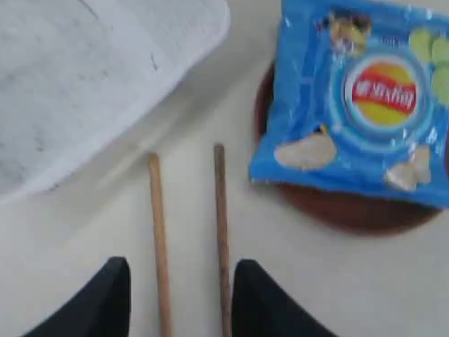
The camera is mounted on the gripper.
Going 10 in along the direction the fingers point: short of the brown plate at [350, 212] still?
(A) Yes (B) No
(B) No
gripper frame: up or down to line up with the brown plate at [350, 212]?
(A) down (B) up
(A) down
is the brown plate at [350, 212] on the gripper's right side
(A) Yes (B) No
(A) Yes
